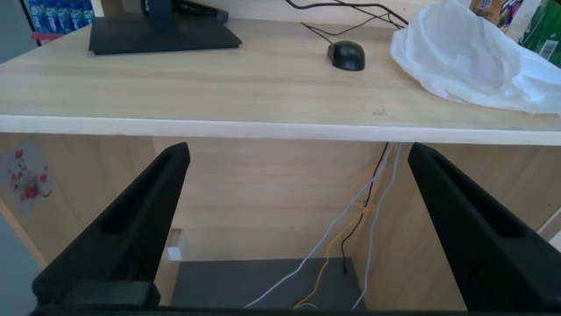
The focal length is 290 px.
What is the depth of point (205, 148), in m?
0.84
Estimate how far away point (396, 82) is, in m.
0.41
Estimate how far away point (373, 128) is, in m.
0.30
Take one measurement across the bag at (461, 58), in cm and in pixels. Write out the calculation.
Real size ≈ 21.6 cm
Opposite edges: (410, 24), (543, 112)
Size in pixels = √((543 - 410)² + (112 - 24)²) = 159 px
